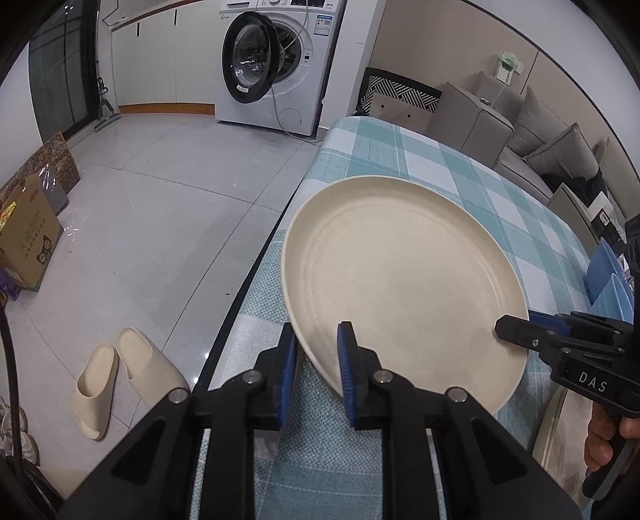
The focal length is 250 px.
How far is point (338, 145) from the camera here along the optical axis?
28.1 centimetres

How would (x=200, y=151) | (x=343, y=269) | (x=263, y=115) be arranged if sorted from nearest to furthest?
(x=343, y=269) → (x=200, y=151) → (x=263, y=115)

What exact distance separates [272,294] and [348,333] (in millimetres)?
58

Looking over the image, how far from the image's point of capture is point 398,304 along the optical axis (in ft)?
0.51

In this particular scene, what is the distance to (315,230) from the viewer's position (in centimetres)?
16.6

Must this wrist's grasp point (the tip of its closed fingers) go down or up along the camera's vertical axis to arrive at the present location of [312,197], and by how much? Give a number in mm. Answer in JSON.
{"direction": "up", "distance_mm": 81}

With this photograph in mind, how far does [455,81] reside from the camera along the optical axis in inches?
41.85

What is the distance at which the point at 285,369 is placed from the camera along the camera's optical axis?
8.6 cm

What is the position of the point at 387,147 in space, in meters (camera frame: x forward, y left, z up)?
(0.308, -0.097, 0.167)

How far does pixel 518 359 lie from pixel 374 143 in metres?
0.31

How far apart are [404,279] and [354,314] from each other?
49 mm

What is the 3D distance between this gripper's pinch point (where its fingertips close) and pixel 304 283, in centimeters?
3.0

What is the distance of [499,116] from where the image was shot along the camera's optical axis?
0.68 metres

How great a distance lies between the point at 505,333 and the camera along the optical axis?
0.456 feet

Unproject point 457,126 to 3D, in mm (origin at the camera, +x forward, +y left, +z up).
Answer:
(864, -641, 642)

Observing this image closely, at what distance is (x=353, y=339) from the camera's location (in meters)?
0.10

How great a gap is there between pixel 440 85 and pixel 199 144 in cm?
151.9

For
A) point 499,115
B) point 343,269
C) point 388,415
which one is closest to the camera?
point 388,415

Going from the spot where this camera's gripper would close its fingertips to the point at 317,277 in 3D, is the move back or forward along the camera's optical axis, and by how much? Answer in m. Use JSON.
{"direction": "forward", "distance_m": 0.021}

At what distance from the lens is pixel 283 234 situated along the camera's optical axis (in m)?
0.18

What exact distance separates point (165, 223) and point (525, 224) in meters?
0.97

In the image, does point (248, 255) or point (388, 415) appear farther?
point (248, 255)

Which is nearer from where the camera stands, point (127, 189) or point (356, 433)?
point (356, 433)

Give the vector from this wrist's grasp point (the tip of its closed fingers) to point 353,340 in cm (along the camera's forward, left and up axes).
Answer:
(-2.8, -1.5, 0.3)

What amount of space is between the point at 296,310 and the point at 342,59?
121.2 centimetres

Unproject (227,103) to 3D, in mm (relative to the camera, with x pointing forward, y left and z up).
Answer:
(1079, 508, 908)
